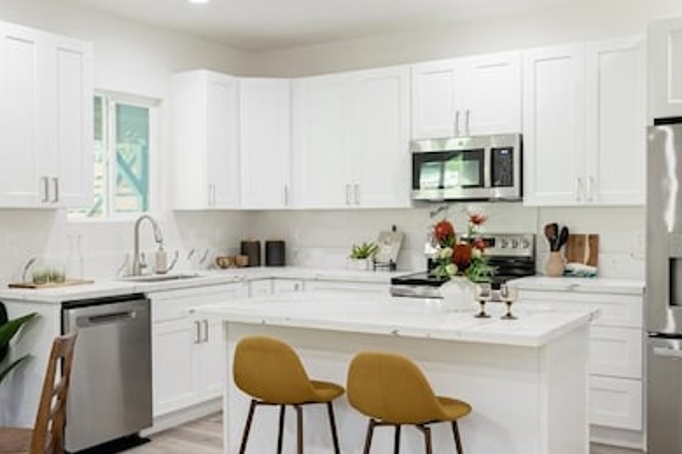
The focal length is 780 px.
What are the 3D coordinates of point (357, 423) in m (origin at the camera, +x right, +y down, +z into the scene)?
(0.07, 0.86, 3.37)

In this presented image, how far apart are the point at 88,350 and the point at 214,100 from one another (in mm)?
2258

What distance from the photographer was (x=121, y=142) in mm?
5497

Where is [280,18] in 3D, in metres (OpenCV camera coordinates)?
(-0.43, -1.48, 5.51)

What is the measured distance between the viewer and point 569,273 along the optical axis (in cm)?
525

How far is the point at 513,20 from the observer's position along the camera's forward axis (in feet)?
18.2

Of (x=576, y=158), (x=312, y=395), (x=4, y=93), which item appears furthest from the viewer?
(x=576, y=158)

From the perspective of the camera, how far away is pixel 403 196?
5649 mm

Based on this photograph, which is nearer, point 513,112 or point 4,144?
point 4,144

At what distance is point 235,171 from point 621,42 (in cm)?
282

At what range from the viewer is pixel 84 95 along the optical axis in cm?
475

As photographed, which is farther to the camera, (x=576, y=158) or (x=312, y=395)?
(x=576, y=158)

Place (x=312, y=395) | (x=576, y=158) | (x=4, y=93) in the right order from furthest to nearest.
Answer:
(x=576, y=158)
(x=4, y=93)
(x=312, y=395)

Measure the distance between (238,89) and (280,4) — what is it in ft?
3.24

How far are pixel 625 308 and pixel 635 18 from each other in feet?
6.23

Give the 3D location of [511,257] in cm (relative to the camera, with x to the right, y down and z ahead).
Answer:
(117, 21, 545)

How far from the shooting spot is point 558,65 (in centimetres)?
507

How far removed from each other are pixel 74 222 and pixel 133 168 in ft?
2.42

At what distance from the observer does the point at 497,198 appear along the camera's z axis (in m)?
5.24

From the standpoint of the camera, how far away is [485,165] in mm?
5241

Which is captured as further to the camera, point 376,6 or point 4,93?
point 376,6

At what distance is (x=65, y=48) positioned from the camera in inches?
181

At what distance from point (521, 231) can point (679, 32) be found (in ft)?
5.49
